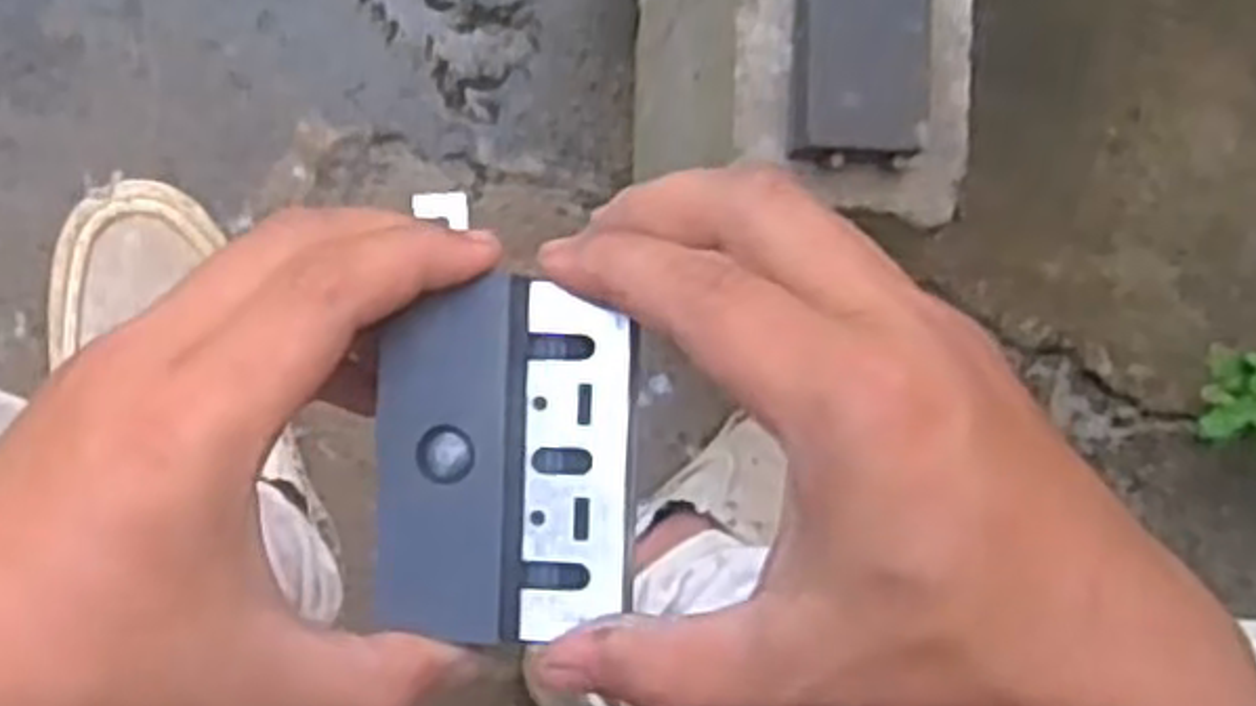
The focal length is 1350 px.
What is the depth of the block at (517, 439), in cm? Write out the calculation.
Endpoints: (501, 272), (501, 648)
True size ≈ 8.5 cm
Size in pixels = 648 − 272 = 376 px
Depth = focal length × true size / size in pixels = 1350 × 8.5 / 376 = 30.5 cm
